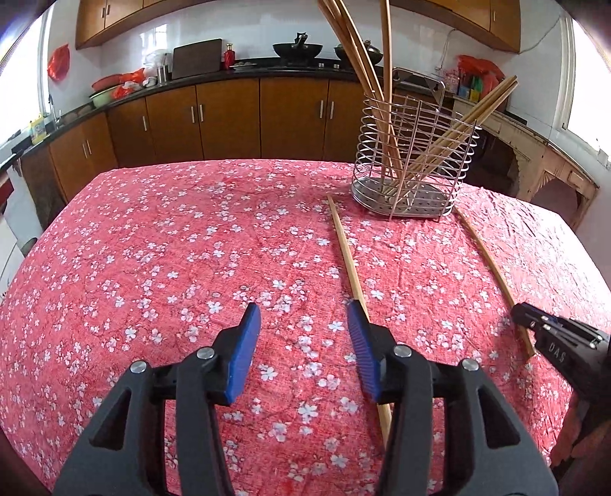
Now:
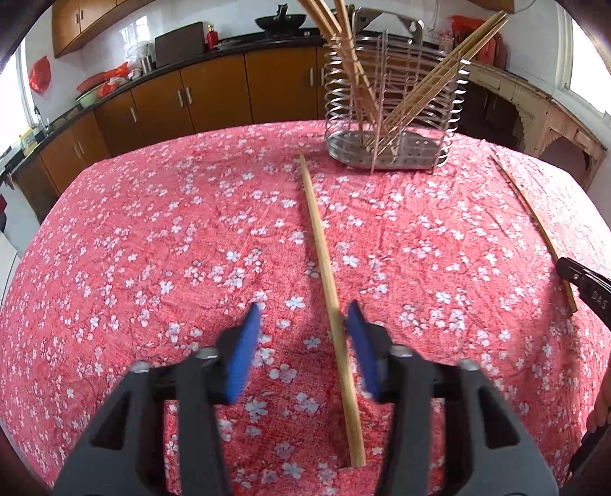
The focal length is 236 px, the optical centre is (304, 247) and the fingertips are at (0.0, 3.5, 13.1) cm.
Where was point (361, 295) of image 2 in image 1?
[386, 322]
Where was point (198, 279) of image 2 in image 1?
[248, 302]
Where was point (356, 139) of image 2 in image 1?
[376, 186]
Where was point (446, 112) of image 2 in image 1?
[457, 170]
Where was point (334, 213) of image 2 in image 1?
[362, 253]
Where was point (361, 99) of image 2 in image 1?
[389, 156]
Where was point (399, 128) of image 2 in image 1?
[416, 182]
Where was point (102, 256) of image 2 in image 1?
[136, 269]
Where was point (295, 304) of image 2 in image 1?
[336, 327]
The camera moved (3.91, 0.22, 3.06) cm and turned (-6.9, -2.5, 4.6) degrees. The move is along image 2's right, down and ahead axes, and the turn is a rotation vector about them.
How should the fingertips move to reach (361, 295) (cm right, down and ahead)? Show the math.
Same point in image 1: (386, 322)
Lens distortion: too large to triangulate
Depth ≈ 13.6 cm
Right of the camera ≈ 3.4 cm
Down from the camera ≈ 2.9 cm
From the fingertips = (right, down, depth) - fingertips = (3.4, 2.9, 13.6) - (0.0, 3.5, 13.1) = (3.4, -0.6, 0.5) cm
Would closing now pinch that exact spot? maybe
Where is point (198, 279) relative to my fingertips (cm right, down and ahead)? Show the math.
Same point in image 1: (248, 302)
Lens distortion: too large to triangulate
Depth ≈ 14.7 cm
Right of the camera ≈ -7.2 cm
Down from the camera ≈ 2.2 cm
From the fingertips = (right, down, depth) - fingertips = (-7.2, 2.2, 14.7) - (0.0, 3.5, 13.1) = (-7.2, -1.3, 1.6) cm
Would closing now pinch that exact spot? no
